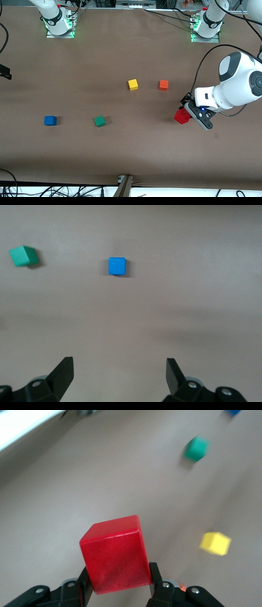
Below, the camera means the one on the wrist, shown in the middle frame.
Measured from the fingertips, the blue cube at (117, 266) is 0.35 meters away.
